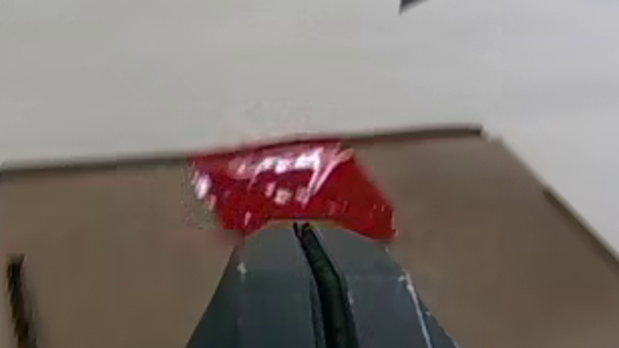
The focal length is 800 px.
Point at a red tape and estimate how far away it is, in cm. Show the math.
Location: (286, 188)
Endpoints: (193, 186), (381, 191)
Span in the image = √((381 - 193)² + (191 - 186)²) = 188 px
True span ≈ 4.6 cm
Depth = focal length · true span / span in the image = 800 · 4.6 / 188 = 19.6 cm
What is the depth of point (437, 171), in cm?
20.7
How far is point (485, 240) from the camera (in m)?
0.188
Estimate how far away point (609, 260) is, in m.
0.188
